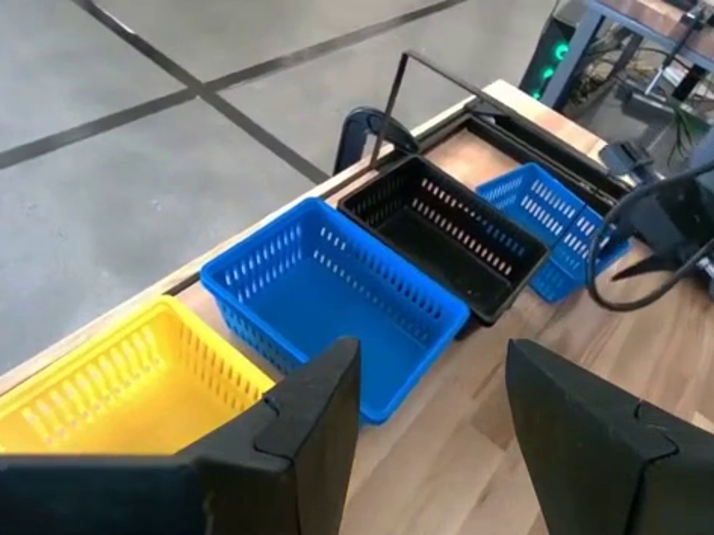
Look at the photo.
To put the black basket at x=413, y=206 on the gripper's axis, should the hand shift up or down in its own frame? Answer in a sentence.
In the gripper's own frame, the vertical direction toward the black basket at x=413, y=206 is down.
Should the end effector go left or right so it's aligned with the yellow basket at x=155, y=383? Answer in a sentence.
Measured against the claw, the yellow basket at x=155, y=383 lies left.
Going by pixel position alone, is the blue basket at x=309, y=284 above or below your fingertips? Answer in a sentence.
In the picture, the blue basket at x=309, y=284 is above the fingertips.
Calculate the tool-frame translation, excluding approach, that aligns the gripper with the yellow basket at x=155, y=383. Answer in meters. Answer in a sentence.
The in-plane displacement from the gripper axis to the yellow basket at x=155, y=383 amounts to 0.175 m to the left and 0.125 m down.
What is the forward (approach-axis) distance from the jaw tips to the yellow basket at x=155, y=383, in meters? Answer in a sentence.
The approach-axis offset between the TCP and the yellow basket at x=155, y=383 is 0.188 m.
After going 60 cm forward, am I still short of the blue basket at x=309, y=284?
No
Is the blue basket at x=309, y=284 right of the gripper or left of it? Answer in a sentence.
Measured against the claw, the blue basket at x=309, y=284 lies left.
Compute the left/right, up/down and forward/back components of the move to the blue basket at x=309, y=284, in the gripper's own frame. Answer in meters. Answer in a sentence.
In the end effector's own frame, reaching the blue basket at x=309, y=284 takes a move of 0.085 m to the left, 0.090 m down and 0.285 m forward.
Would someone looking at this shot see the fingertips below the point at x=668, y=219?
Yes.
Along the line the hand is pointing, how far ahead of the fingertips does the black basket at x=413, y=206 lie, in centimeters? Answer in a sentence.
Along the gripper's pointing direction, the black basket at x=413, y=206 lies ahead of the fingertips by 41.9 cm.
